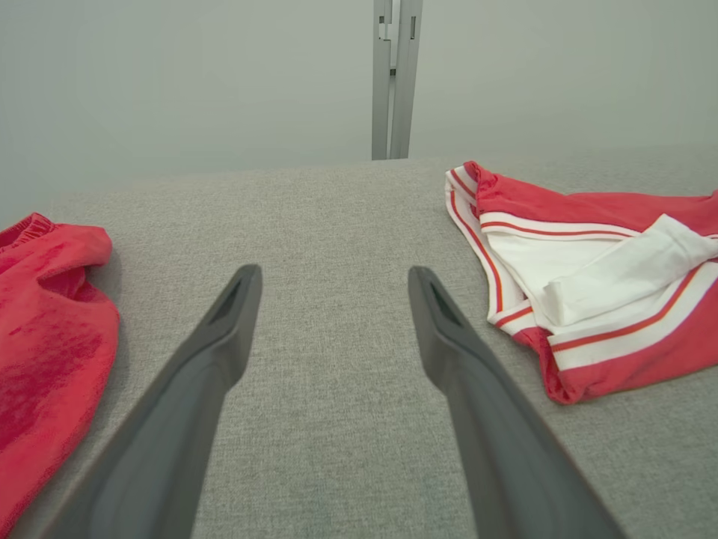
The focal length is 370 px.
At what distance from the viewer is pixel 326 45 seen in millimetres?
627

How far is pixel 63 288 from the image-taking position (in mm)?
199

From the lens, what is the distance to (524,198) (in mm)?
298

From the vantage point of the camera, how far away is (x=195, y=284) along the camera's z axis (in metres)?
0.256

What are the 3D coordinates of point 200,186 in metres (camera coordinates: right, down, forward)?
(-0.182, -0.096, 0.399)

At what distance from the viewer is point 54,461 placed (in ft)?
0.493

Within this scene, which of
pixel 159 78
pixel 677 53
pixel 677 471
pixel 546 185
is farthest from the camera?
pixel 677 53

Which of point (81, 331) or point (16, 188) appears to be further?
point (16, 188)

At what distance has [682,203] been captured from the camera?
32.7 centimetres

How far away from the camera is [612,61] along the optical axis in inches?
28.14

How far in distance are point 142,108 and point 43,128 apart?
20.3 centimetres

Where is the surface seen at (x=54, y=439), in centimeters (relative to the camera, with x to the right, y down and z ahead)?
(-14.2, 8.0, 15.6)

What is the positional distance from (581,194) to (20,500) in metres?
0.438

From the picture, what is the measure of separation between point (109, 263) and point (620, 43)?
91.1 cm

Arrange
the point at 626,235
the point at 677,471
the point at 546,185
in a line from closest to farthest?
the point at 677,471, the point at 626,235, the point at 546,185

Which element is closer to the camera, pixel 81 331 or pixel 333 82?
pixel 81 331

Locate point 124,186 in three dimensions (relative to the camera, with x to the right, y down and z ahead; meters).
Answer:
(-0.279, -0.099, 0.405)

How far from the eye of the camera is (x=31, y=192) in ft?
2.263

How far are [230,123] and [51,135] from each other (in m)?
0.352

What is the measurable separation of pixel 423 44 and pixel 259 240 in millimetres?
549

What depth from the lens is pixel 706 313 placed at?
0.747 feet

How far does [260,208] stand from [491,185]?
202 millimetres

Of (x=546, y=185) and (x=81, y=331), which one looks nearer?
(x=81, y=331)
